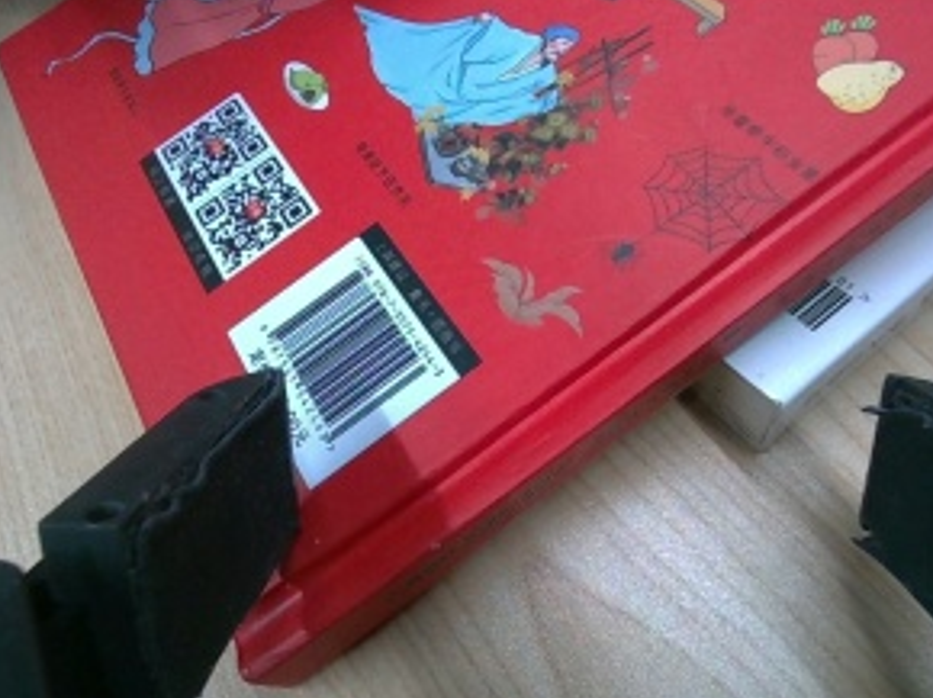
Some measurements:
Prompt: If someone behind the camera can't find the thin white book located at (754, 387), should I say check to the left or right of the barcode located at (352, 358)?
(A) right (B) left
Response: (A) right

Prompt: Does dragging the thin white book located at (754, 387) rightward take it away from the middle of the image?
(A) no (B) yes
Response: (B) yes

Prompt: If the photo is rotated 90 degrees clockwise, which ends up farther right: the barcode or the thin red book located at (461, 194)?
(A) the barcode (B) the thin red book
Response: (B) the thin red book

